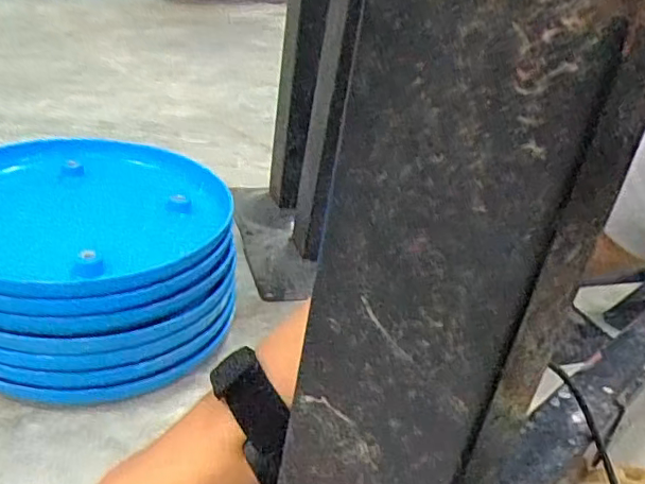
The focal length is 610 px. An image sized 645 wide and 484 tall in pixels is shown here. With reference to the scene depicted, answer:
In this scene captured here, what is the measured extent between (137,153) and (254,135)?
20.08 inches

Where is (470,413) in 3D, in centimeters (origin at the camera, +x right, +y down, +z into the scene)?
(3.6, 4.2, 15.3)

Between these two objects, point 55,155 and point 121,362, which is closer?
point 121,362

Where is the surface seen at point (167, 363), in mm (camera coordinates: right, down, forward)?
(-140, 109, 537)

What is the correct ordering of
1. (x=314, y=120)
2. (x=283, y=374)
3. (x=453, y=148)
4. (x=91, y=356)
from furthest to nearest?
(x=314, y=120) > (x=91, y=356) > (x=283, y=374) > (x=453, y=148)

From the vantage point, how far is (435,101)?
0.136 metres

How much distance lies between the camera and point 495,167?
13.1 centimetres

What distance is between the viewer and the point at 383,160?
150 millimetres

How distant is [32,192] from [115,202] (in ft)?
0.280

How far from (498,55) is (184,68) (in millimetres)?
1555

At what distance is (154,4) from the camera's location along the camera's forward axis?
2.423m

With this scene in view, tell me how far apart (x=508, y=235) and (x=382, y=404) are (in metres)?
0.066

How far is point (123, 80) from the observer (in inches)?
56.39

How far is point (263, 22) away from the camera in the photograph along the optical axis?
204.7 cm

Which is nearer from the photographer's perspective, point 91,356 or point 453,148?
point 453,148

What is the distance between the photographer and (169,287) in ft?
1.678

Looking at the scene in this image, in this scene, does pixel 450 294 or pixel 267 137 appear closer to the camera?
pixel 450 294

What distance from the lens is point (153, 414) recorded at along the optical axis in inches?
20.99

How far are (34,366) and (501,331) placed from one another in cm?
45.4

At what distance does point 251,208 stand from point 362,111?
2.508 ft

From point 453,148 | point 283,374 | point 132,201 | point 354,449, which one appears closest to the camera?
point 453,148

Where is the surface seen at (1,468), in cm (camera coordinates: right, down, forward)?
(-25.2, 17.8, 46.1)

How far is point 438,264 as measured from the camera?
14.7 cm
